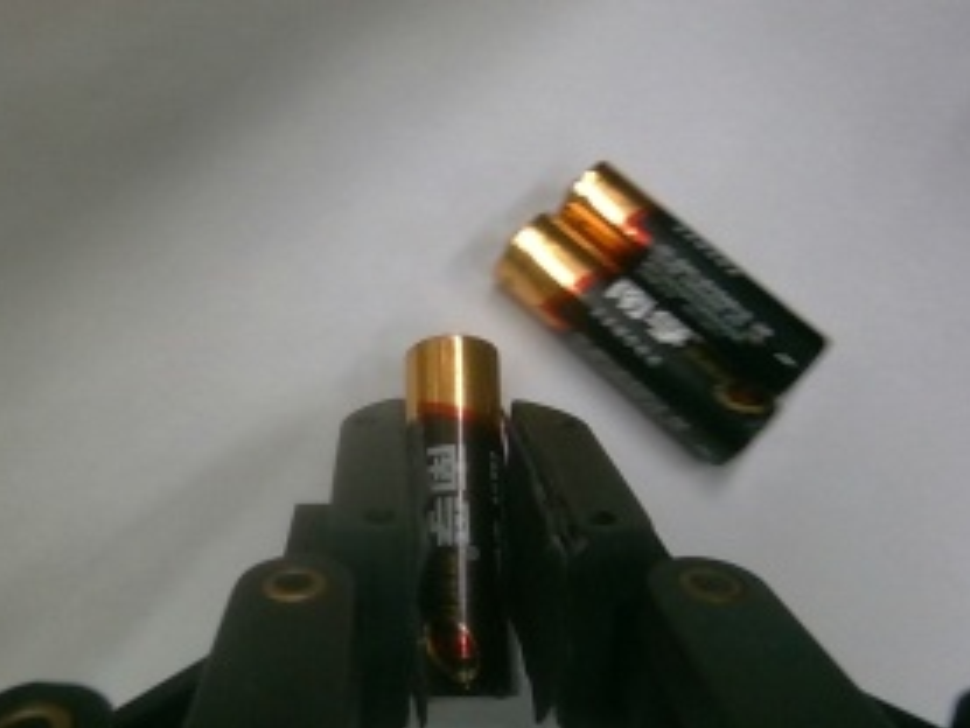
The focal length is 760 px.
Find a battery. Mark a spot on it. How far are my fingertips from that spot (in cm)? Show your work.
Where the fingertips would meet: pixel (450, 470), depth ≈ 11.4 cm
Battery: pixel (453, 509), depth ≈ 9.2 cm
Ahead = object depth - fingertip depth = 9.2 - 11.4 = -2.2 cm
Right of the fingertips ≈ -0.1 cm
Down from the fingertips ≈ 0.3 cm
Distance = sqrt(ahead^2 + right^2 + down^2) = sqrt((-2.2)^2 + (-0.1)^2 + 0.3^2) = 2.2 cm
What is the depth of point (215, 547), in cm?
11.1
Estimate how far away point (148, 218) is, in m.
0.129
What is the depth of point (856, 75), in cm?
17.2
